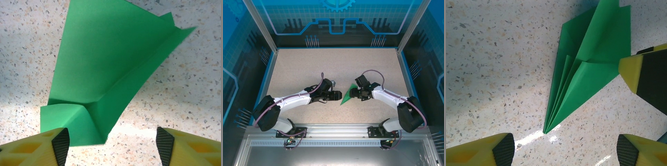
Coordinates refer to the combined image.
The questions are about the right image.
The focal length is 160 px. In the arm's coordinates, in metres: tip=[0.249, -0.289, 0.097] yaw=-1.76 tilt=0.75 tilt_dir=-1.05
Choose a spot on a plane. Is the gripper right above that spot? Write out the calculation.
Plane: pixel (589, 68)
Going straight down, the gripper lands at: (518, 115)
Gap right in the picture ≈ 0.084 m
Gap up in the picture ≈ 0.053 m
Picture right, in the arm's axes = (cos(yaw), sin(yaw)) = (cos(-1.76), sin(-1.76)) = (-0.188, -0.982)
Picture up, in the arm's axes = (-sin(yaw), cos(yaw)) = (0.982, -0.188)
Move = gap right · picture right + gap up · picture up = 0.084 · (-0.188, -0.982) + 0.053 · (0.982, -0.188) = (0.036, -0.092) m
Goal = tip + move = (0.249, -0.289) + (0.036, -0.092) = (0.285, -0.381) m
Distance to move = √(0.036² + (-0.092)²) = 0.099 m
Lined up (within 0.02 m)? 0.099 ≥ 0.02, so no
